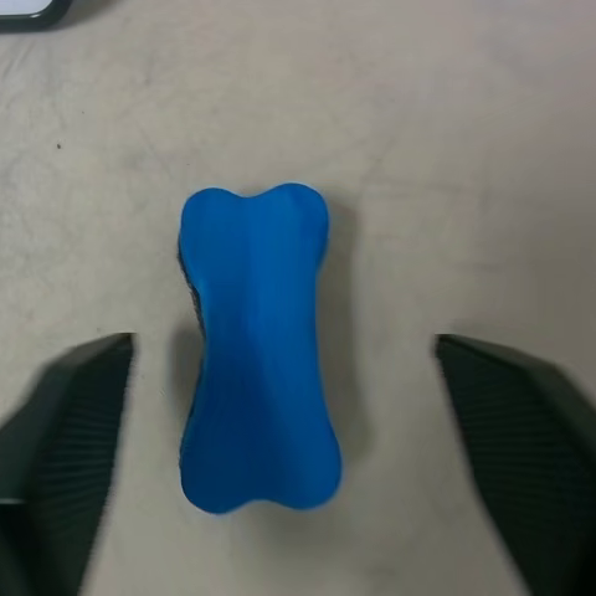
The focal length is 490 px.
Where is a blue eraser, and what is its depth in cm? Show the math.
Position in the image: (258, 437)
Edge pixels: (246, 197), (262, 500)
Apparent size = sqrt((262 - 246)^2 + (500 - 197)^2) = 303 px
True size ≈ 6.7 cm
Distance = focal length * true size / apparent size = 490 * 6.7 / 303 = 10.8 cm
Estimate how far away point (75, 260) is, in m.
0.126
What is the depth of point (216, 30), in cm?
14.0
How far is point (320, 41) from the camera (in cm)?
14.0
